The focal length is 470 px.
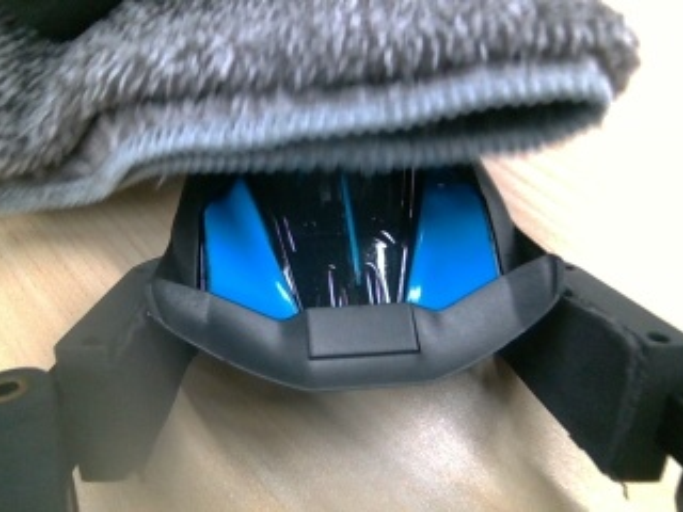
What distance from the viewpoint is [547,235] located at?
123mm

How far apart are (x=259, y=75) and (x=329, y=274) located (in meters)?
0.034

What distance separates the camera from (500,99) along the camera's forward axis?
7.2cm

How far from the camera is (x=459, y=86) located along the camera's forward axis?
0.236ft

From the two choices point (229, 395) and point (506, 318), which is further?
point (229, 395)

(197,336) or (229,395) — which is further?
(229,395)

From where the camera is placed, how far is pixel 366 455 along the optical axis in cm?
9.4

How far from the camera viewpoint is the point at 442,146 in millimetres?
80

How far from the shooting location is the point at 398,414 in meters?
0.098

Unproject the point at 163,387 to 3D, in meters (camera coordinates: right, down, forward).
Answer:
(-0.029, 0.022, 0.074)

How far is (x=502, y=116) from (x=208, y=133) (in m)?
0.050

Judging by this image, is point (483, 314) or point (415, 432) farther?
point (415, 432)

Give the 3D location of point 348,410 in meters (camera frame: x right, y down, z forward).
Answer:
(0.001, 0.033, 0.098)

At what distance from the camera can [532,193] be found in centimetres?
13.0

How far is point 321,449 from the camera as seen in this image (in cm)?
9.4

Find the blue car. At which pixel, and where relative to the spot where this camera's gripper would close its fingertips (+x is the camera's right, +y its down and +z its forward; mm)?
(340, 250), offset (-1, -7, -38)

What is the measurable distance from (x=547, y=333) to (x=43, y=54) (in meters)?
0.110

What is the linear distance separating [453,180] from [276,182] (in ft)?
0.102
